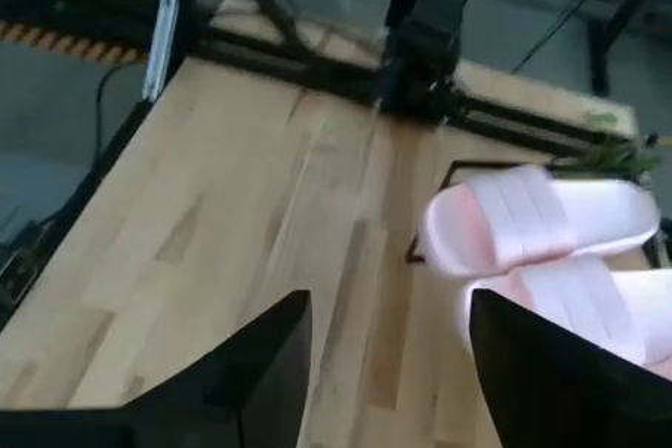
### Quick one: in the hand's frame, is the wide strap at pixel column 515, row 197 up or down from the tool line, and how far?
down 69 mm

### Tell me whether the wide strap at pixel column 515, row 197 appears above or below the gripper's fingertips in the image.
above

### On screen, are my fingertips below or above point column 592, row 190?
below

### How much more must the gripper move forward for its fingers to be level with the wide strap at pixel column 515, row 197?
311 mm

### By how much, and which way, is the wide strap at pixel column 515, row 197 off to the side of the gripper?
right 132 mm

